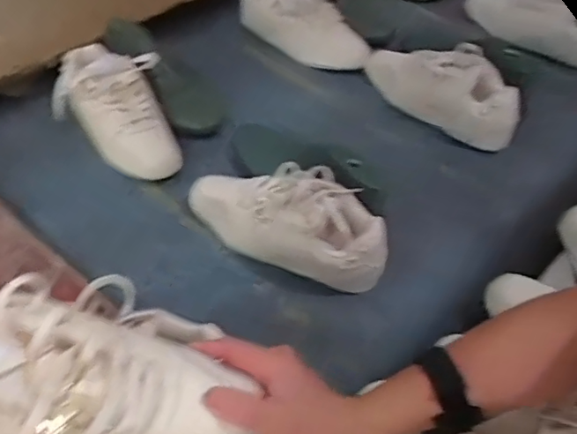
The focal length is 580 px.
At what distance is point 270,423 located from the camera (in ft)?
1.32

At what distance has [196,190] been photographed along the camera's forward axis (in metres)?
0.76

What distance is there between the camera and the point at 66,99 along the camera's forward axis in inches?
33.13

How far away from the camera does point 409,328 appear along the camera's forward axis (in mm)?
668

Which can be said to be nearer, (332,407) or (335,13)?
(332,407)

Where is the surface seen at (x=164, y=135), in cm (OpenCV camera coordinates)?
(-17.7, -11.6, 81.8)

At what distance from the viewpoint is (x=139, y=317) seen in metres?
0.51

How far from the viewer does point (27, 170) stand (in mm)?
785

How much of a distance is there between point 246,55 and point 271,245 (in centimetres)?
50.0

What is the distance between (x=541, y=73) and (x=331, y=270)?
1.565 feet

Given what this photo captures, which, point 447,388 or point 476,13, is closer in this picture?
point 447,388

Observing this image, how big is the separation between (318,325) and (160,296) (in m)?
0.19

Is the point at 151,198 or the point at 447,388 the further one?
the point at 151,198

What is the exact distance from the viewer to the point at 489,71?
877mm

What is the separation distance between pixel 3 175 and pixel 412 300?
0.57 metres

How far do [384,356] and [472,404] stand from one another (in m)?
0.23

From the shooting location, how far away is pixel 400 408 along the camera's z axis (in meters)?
0.42

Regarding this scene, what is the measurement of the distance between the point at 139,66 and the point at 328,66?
352 mm

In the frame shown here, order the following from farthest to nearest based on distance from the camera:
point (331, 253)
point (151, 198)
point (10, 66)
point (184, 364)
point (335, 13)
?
point (10, 66) → point (335, 13) → point (151, 198) → point (331, 253) → point (184, 364)

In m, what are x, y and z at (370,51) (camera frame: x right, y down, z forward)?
(0.146, -0.294, 1.027)

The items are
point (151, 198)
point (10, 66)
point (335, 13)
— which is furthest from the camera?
point (10, 66)

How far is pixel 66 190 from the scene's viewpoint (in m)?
0.76

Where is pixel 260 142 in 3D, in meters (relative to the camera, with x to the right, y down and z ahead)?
(-0.044, -0.117, 0.907)
